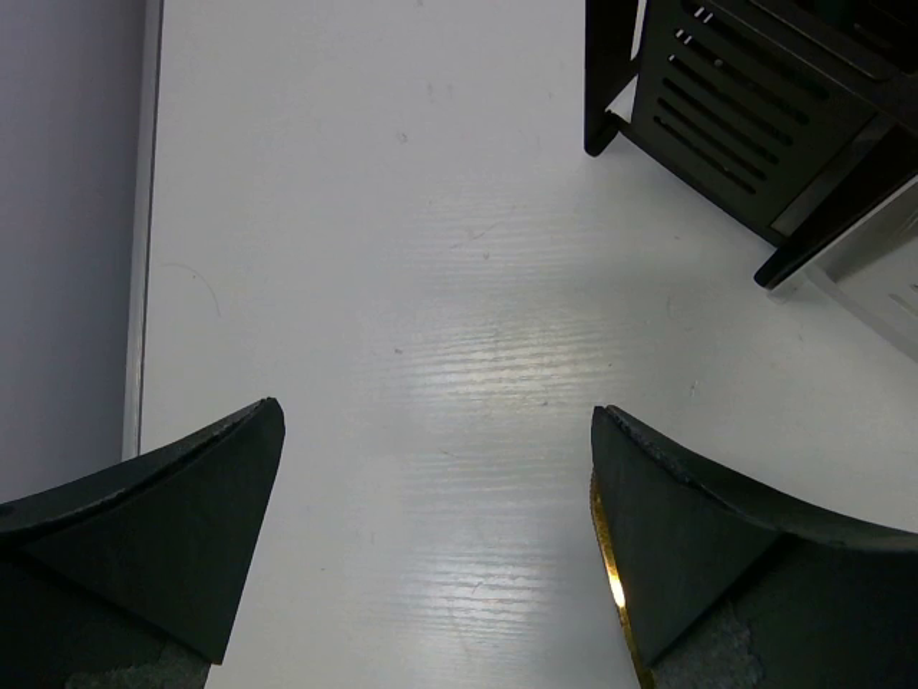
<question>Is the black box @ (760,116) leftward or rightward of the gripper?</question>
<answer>right</answer>
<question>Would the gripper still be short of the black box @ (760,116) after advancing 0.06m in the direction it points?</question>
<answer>Yes</answer>
